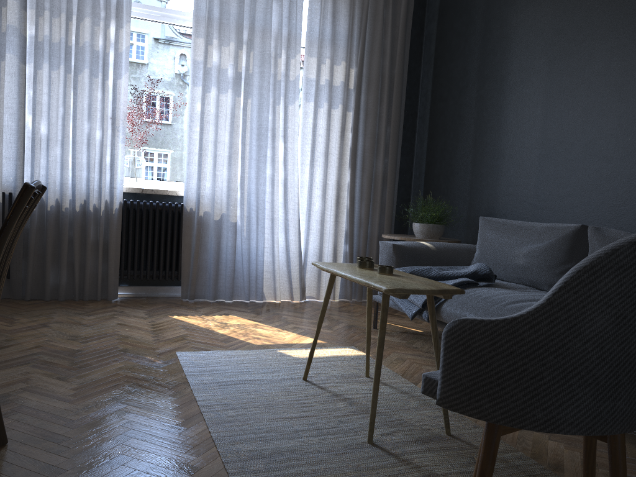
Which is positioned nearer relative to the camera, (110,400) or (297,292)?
(110,400)

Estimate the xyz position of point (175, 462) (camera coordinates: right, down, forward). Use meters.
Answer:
(-0.43, 0.65, 1.66)

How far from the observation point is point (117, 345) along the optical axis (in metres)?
2.87

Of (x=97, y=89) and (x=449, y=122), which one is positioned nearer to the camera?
(x=97, y=89)

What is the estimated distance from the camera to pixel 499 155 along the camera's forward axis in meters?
3.96

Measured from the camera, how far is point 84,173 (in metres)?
3.91

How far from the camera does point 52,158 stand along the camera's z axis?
3792 mm

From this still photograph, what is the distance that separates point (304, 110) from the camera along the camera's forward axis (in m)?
4.43

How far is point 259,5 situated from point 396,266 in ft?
7.58

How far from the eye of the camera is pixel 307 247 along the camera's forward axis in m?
4.52

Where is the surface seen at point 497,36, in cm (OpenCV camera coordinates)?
(131, -153, 401)

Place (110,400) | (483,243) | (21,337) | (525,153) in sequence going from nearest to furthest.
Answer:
(110,400), (21,337), (483,243), (525,153)

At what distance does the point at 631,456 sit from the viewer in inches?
75.9

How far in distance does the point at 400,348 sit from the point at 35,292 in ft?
8.44

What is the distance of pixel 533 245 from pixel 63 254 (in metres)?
3.10

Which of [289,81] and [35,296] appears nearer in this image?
[35,296]

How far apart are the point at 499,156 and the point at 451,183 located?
590 millimetres

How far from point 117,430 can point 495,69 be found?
3.50m

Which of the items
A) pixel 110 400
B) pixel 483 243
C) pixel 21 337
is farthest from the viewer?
pixel 483 243

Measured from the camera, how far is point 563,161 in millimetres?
3394

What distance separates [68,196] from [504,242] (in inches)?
115

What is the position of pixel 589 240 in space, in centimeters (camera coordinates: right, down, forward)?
(137, -3, 277)

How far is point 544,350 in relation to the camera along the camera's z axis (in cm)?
115
